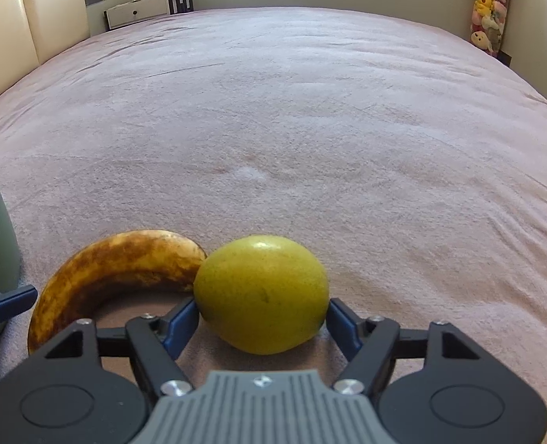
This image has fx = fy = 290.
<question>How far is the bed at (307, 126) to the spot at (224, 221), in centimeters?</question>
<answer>About 14.8 cm</answer>
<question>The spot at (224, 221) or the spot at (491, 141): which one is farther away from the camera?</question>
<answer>The spot at (491, 141)</answer>
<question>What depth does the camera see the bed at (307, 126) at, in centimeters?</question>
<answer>About 29.5 cm</answer>
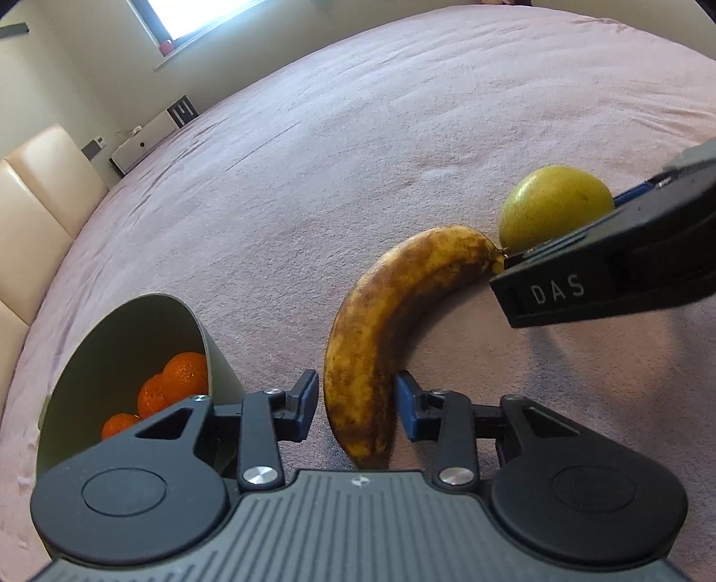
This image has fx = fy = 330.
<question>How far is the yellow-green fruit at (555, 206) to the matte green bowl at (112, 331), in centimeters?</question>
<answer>About 28.3 cm</answer>
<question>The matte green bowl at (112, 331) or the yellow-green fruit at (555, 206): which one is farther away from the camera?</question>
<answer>The matte green bowl</answer>
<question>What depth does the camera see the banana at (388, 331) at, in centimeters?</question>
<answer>About 15.8 cm</answer>
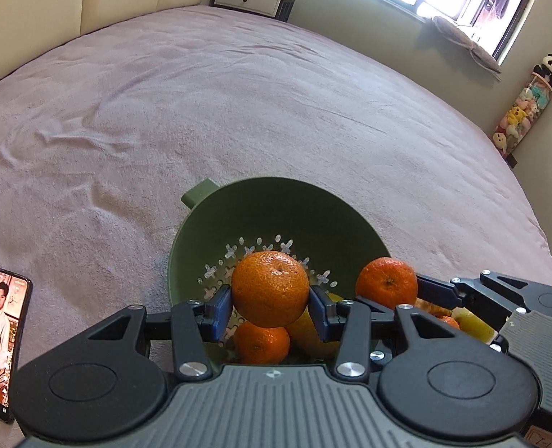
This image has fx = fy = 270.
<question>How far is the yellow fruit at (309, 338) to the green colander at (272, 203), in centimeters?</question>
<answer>About 12.8 cm</answer>
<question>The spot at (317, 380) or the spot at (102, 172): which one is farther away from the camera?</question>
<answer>The spot at (102, 172)</answer>
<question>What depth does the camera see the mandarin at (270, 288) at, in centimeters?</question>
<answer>About 12.8 cm</answer>
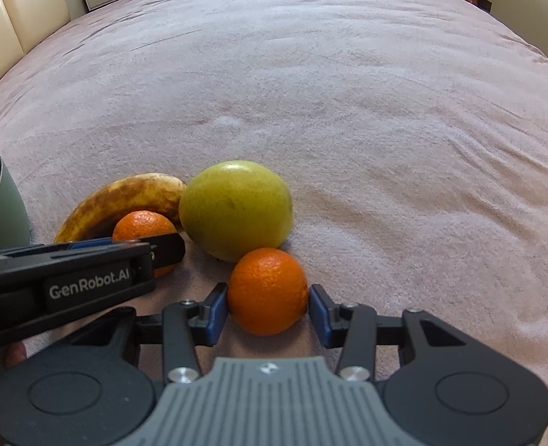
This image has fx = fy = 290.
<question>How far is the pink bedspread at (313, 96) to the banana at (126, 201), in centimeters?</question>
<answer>About 20.1 cm</answer>
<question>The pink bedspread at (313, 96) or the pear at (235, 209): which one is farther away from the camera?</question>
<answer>The pink bedspread</answer>
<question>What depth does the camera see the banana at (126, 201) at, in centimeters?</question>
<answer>About 18.5 cm</answer>
